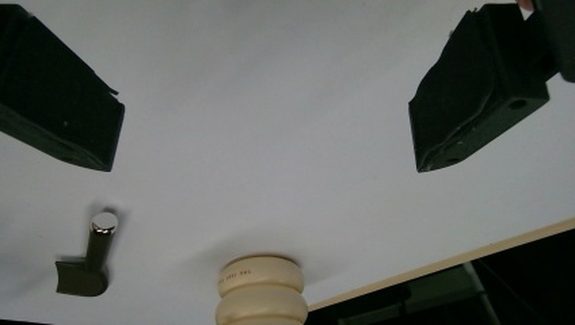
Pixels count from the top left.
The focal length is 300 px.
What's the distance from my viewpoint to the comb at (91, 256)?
10.9 inches
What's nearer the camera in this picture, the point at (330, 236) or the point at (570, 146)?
The point at (570, 146)
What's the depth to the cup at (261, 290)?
12.0 inches
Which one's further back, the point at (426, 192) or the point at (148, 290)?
The point at (148, 290)
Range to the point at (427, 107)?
3.1 inches
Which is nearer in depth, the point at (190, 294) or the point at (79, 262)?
The point at (79, 262)
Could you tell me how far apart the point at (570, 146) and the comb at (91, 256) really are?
16.8 inches
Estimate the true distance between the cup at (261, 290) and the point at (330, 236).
3.6 inches
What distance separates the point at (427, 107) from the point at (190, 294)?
16.8 inches
